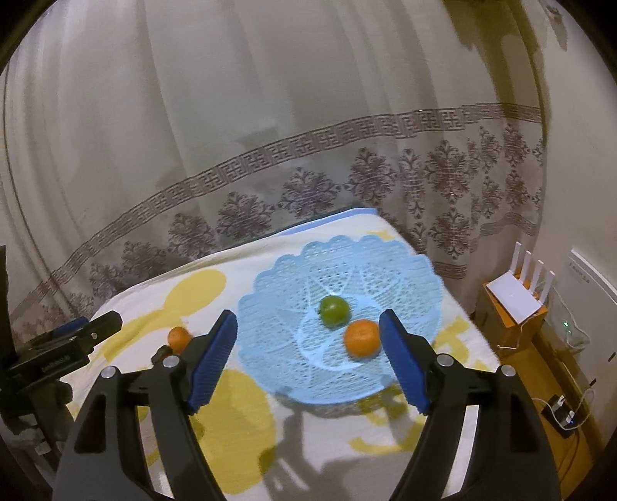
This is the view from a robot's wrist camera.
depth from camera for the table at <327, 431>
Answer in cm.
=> Estimated at 16.2cm.
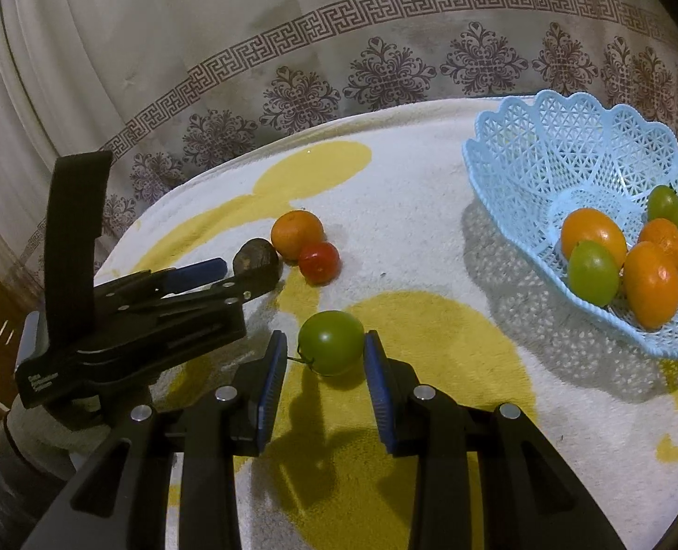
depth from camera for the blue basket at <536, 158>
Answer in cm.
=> Estimated at 15.9cm.
